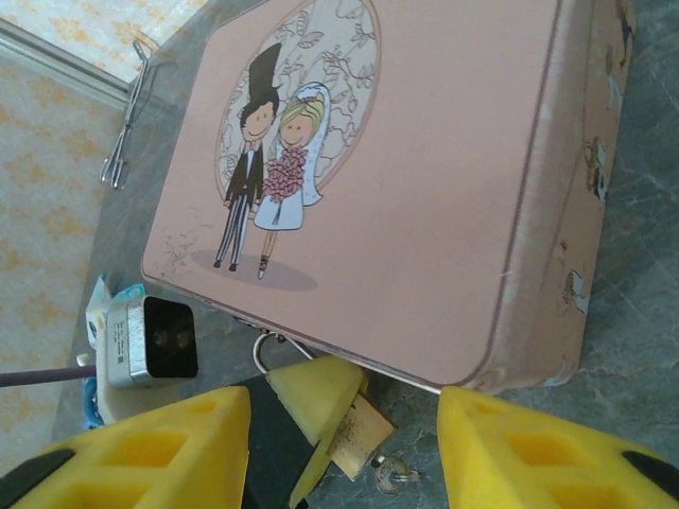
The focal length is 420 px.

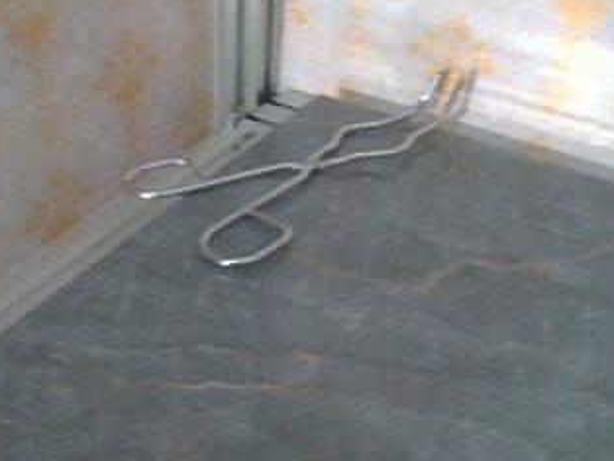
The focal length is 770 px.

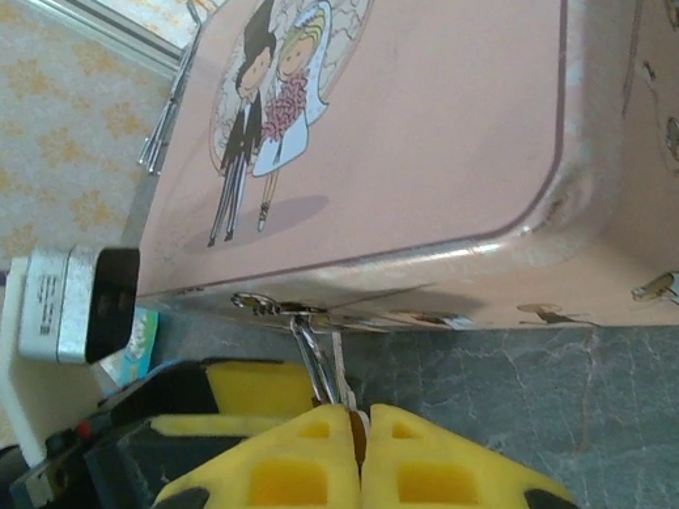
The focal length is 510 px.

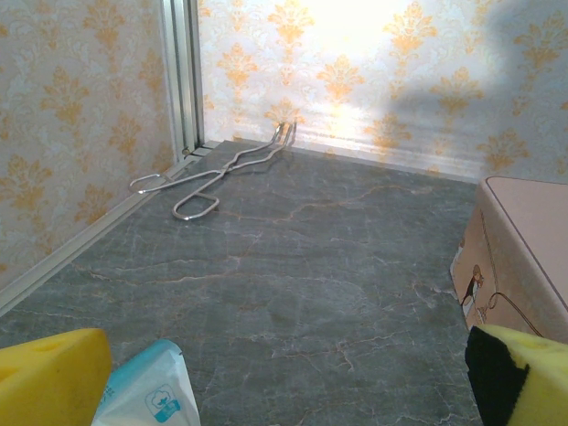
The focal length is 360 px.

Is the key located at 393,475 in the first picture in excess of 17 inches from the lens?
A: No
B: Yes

A

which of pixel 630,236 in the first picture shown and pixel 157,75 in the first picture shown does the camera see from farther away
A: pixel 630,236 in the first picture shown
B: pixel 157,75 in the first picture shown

B

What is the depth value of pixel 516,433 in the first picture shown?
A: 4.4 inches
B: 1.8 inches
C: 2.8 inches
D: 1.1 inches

C

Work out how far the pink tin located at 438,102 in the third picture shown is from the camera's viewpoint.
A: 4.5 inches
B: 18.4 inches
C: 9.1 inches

A

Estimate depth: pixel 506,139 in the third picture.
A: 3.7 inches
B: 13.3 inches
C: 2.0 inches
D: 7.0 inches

A

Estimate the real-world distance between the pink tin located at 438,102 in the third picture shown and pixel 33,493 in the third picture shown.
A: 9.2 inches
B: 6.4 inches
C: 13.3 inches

B

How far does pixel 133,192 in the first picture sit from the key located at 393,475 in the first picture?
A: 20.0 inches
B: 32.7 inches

A

